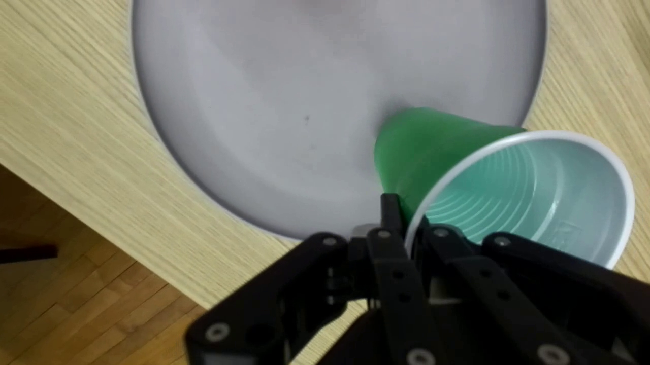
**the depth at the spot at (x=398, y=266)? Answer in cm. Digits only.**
10.3

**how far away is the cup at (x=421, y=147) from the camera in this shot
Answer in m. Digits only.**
0.173

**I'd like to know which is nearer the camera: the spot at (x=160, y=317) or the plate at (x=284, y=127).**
plate at (x=284, y=127)

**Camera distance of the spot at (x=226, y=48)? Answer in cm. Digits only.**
23.7

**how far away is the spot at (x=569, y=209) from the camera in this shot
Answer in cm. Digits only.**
17.5

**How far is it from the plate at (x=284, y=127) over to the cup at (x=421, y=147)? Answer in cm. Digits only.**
11.4

